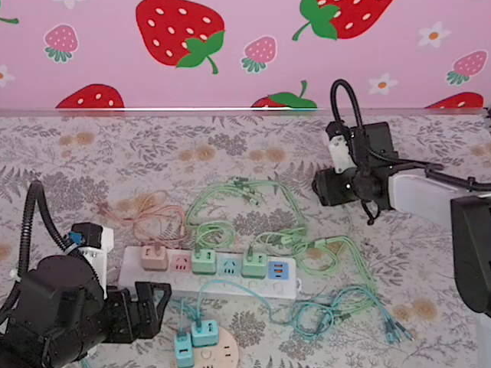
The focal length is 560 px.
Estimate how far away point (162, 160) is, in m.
1.16
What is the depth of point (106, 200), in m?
1.09
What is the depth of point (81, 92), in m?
1.25
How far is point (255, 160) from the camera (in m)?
1.16
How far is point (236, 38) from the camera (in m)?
1.14
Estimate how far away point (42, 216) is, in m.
0.64
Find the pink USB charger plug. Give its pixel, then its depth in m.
(153, 256), 0.923 m
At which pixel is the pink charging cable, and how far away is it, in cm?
(158, 223), 106.1 cm
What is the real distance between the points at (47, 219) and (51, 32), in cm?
59.4
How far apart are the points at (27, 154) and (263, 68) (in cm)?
52.9
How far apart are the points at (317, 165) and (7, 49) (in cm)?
67.9
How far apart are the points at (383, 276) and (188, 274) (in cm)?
34.4
